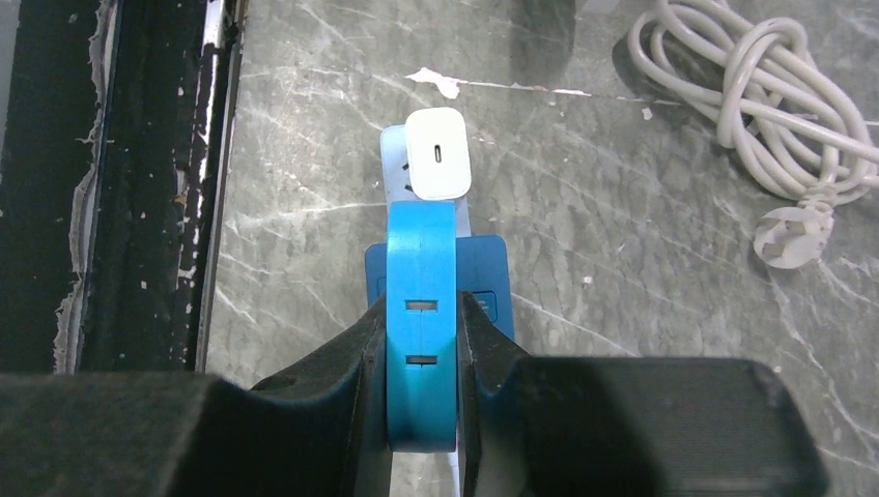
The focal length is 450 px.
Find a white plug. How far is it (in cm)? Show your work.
Pixel: (437, 152)
Opposite edges: (407, 157), (468, 150)
Size in the image = √((468 − 407)² + (157 − 150)²) = 61 px
Physical size ≈ 2.8 cm
Distance from the camera = focal length × physical size ÷ size in the image = 450 × 2.8 ÷ 61 = 20.7 cm
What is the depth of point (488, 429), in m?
0.062
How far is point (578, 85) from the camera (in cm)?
28.2
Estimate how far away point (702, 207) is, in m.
0.281
